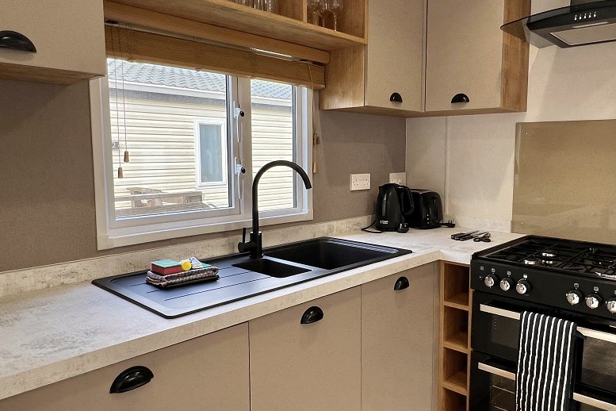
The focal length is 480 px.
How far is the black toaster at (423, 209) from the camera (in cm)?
276.2
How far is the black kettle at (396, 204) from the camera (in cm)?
269.7
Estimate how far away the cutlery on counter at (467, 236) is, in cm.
248.0
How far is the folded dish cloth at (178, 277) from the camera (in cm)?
161.3
